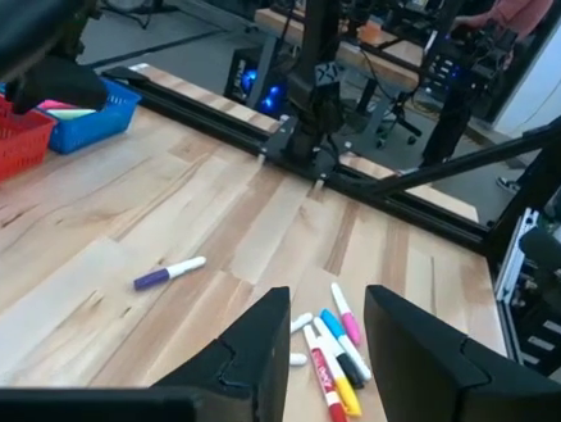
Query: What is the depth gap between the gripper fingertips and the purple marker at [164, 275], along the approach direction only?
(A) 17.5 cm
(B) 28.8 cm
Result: B
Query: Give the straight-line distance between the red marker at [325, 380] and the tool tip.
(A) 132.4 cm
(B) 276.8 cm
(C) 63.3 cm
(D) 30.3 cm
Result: D
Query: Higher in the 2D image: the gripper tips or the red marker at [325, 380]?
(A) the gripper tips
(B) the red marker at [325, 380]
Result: A
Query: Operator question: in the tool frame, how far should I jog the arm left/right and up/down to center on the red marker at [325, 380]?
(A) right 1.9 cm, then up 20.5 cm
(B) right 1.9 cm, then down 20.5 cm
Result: B
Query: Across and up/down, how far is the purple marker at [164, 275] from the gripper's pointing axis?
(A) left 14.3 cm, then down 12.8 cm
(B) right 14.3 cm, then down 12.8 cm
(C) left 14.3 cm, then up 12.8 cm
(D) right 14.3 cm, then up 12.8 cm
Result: A
